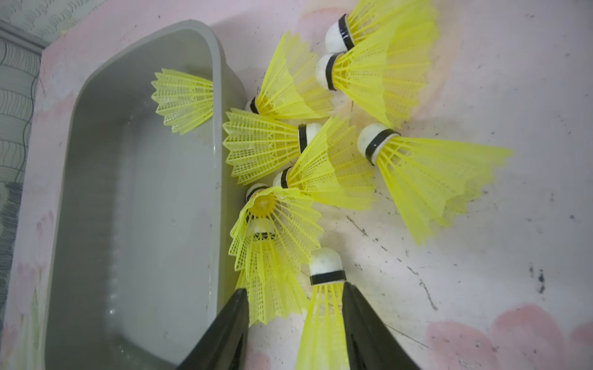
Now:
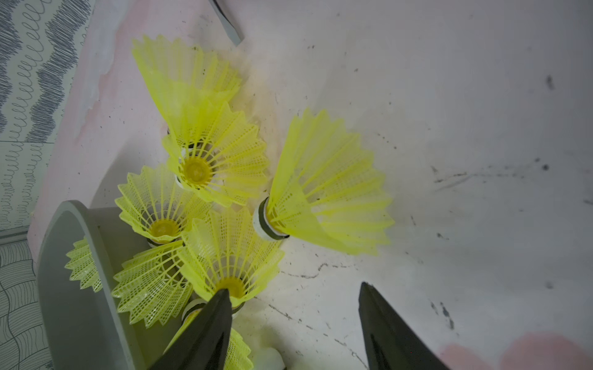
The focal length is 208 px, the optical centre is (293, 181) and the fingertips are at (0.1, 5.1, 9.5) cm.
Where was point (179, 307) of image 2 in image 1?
[258, 177]
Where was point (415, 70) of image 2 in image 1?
out of view
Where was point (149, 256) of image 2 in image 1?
[261, 118]
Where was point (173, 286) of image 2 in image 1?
[271, 158]
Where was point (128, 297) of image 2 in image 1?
[236, 138]
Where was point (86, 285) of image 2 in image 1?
[161, 112]
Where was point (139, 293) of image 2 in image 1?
[246, 142]
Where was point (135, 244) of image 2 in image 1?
[237, 102]
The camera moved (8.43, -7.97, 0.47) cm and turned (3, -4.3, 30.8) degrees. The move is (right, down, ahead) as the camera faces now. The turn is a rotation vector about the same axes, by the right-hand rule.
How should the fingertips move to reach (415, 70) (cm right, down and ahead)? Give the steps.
Match in image 1: out of view, so can't triangulate
Depth by eye ≈ 10.2 cm
Right of the camera ≈ 6.0 cm
Down from the camera ≈ -5.1 cm
Offset = (right, down, depth) − fingertips = (6.0, -5.1, 10.2) − (0.1, 5.1, 9.5) = (5.9, -10.2, 0.7) cm
Between the fingers? no
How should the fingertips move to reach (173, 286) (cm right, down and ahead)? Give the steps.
Match in image 1: (271, 158)
Lens distortion: small
Corrected for the turn = (271, 158) rotated by (-3, 4.3, -30.8) degrees = (280, 179)
Parallax in x = 280 − 173 = 107 px
Pixels from centre = 280 − 293 = -13 px
Depth = (focal length × move right − pixels from centre × move ahead) / parallax = (208 × 8.43 − (-13) × 0.47) / 107 = (1753.44 − (-6.11)) / 107 = 1759.55 / 107 = 16.4 cm
Right of the camera ≈ -9.5 cm
Down from the camera ≈ 7.8 cm
Offset = (right, down, depth) − fingertips = (-9.5, 7.8, 16.4) − (0.1, 5.1, 9.5) = (-9.6, 2.7, 6.9) cm
Between the fingers? no
